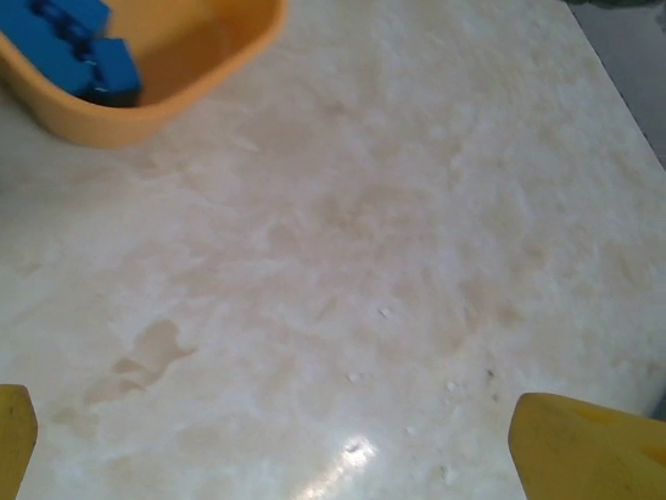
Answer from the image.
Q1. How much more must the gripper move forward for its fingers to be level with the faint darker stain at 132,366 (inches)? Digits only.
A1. 5.1

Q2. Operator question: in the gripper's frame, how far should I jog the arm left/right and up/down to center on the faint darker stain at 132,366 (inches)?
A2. 2.9 to the left and 4.0 down

